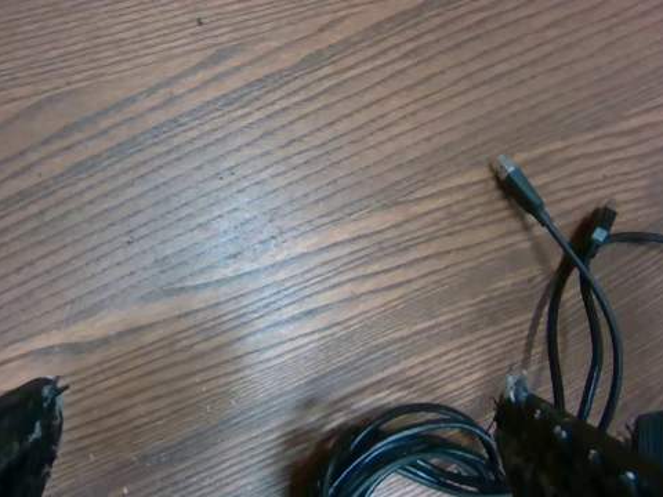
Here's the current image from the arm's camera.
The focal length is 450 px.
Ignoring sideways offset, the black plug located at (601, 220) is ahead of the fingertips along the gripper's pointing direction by 184 millimetres.
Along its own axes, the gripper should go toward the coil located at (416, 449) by 66 millimetres to the right and 116 millimetres down.
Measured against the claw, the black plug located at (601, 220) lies right.
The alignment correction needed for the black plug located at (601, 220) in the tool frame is 195 millimetres to the right and 32 millimetres down.
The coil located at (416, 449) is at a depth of 224 millimetres.
